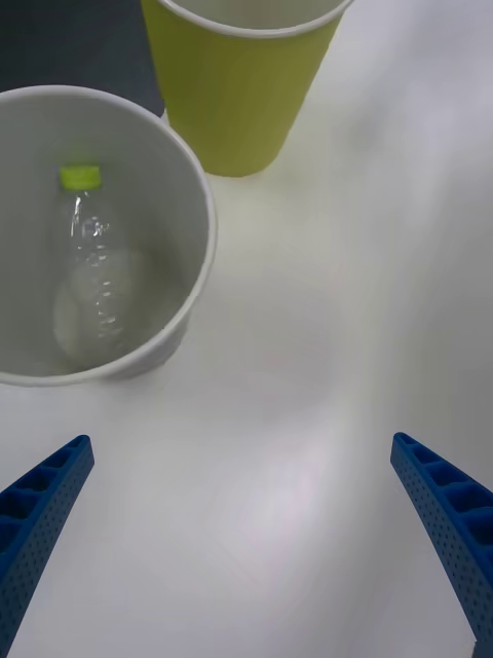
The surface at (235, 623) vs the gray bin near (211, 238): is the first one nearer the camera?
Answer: No.
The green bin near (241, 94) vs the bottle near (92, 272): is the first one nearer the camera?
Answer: Yes.
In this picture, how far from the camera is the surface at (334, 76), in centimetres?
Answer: ~59.2cm.
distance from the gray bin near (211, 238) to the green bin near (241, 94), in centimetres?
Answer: ~19.5cm.
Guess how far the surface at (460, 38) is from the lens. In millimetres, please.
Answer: ~637mm.
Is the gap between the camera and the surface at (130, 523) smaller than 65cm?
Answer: Yes.
